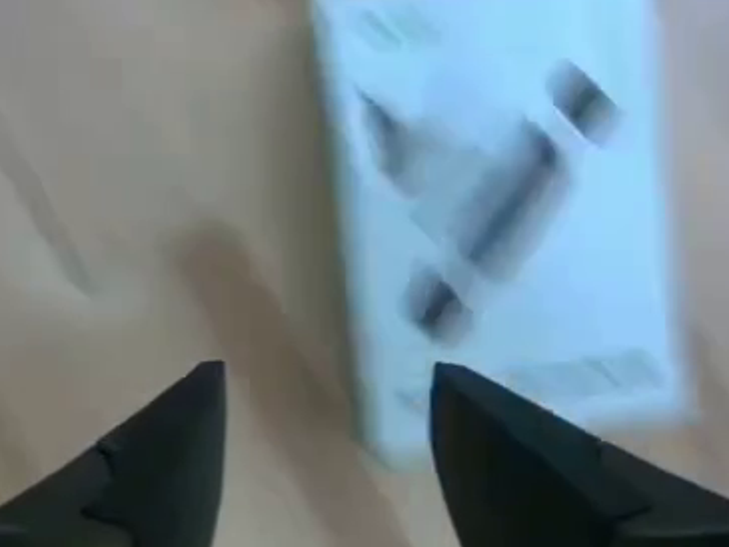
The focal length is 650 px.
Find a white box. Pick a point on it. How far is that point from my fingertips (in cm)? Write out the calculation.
Where the fingertips would meet: at (340, 397), depth ≈ 10.9 cm
White box: at (452, 42), depth ≈ 15.9 cm
Forward = object depth - fingertip depth = 15.9 - 10.9 = 5.0 cm
Right of the fingertips ≈ 3.2 cm
Down from the fingertips ≈ -7.8 cm
Distance = sqrt(forward^2 + right^2 + down^2) = sqrt(5.0^2 + 3.2^2 + (-7.8)^2) = 9.8 cm
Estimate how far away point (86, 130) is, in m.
0.165
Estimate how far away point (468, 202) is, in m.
0.159
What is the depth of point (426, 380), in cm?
15.9
